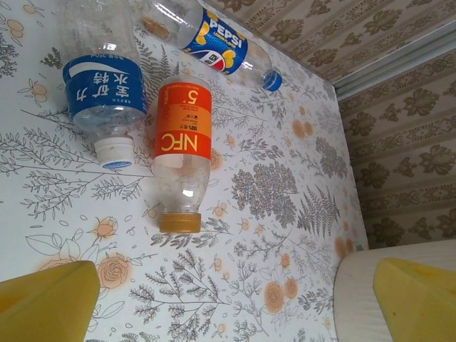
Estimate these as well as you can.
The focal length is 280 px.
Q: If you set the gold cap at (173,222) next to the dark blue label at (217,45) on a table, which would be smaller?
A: the gold cap
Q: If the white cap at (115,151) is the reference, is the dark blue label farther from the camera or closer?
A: farther
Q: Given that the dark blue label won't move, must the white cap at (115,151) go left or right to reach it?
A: right
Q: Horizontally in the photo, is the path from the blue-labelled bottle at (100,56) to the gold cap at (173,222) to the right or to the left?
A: right
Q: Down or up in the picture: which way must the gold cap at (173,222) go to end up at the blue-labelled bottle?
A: up
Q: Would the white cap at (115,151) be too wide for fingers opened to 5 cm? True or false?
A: false
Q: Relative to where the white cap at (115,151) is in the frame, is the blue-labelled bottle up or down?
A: up
